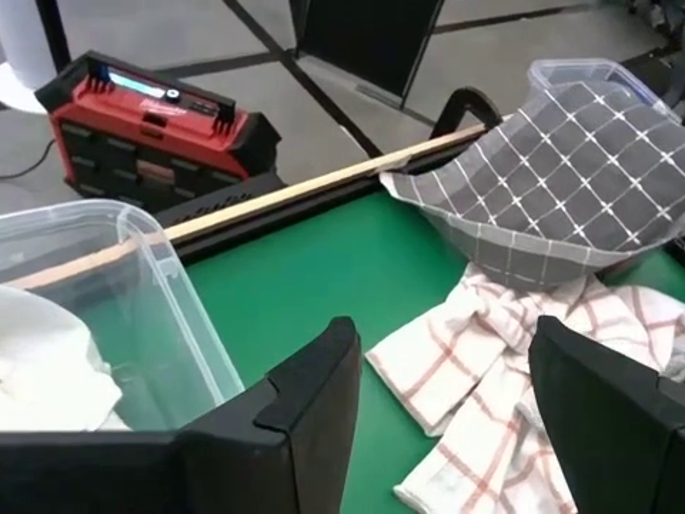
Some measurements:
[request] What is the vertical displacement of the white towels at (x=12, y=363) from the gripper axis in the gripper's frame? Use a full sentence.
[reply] In the gripper frame, the vertical correction needed to align with the white towels at (x=12, y=363) is 7.0 cm down.
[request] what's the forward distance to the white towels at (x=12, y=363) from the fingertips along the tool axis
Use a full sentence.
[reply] In the pointing direction, the distance still to close between the jaws and the white towels at (x=12, y=363) is 10.0 cm.
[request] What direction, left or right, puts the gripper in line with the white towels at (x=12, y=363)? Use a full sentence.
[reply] The white towels at (x=12, y=363) are positioned to the gripper's left.
